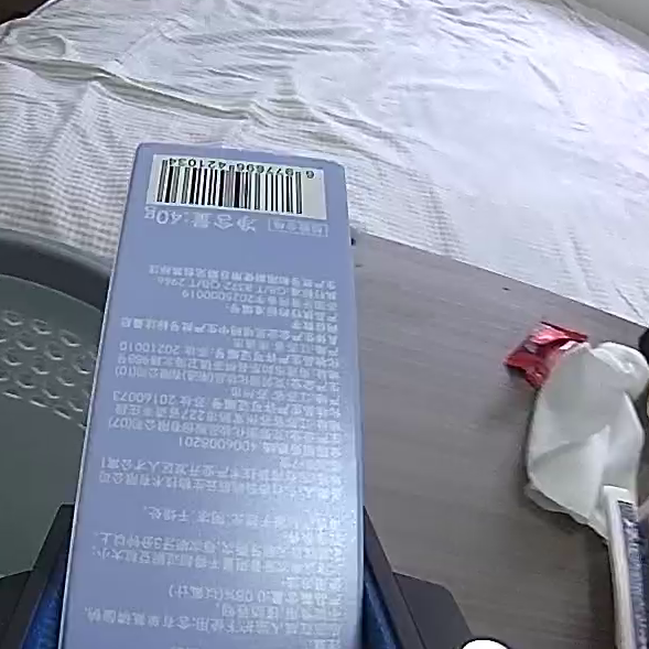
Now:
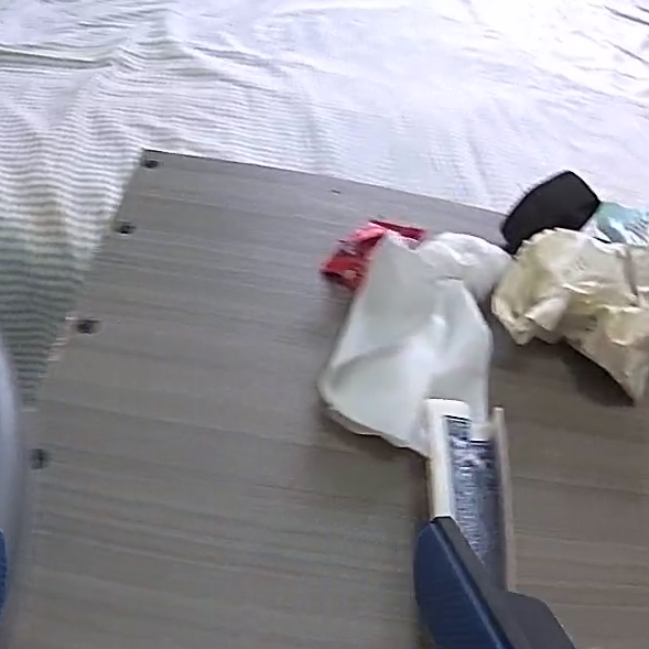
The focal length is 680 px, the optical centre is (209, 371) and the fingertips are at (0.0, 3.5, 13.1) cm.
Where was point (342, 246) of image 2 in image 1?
[523, 343]
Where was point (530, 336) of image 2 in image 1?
out of view
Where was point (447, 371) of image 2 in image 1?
[613, 463]
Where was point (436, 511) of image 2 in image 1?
[616, 579]
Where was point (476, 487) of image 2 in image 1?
[639, 561]
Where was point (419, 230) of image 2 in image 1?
[581, 336]
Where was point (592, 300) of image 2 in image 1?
out of view
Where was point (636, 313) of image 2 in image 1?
out of view
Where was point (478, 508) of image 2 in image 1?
[642, 578]
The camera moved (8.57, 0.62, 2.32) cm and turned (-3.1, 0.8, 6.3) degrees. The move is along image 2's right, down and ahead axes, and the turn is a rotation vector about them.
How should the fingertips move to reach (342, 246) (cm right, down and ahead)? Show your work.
In image 1: (523, 343)
Lens distortion: too large to triangulate
Depth: about 27.4 cm
Right of the camera: about 5.5 cm
Down from the camera: about -5.2 cm
Offset = (right, down, depth) - fingertips = (5.5, -5.2, 27.4) - (0.0, 3.5, 13.1) = (5.5, -8.7, 14.3) cm
Between the fingers? no
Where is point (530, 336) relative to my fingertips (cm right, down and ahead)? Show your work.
In image 1: out of view, so can't triangulate
Depth: about 23.5 cm
Right of the camera: about 12.1 cm
Down from the camera: about -1.3 cm
Offset = (right, down, depth) - fingertips = (12.1, -1.3, 23.5) - (0.0, 3.5, 13.1) = (12.1, -4.8, 10.4) cm
Between the fingers? no
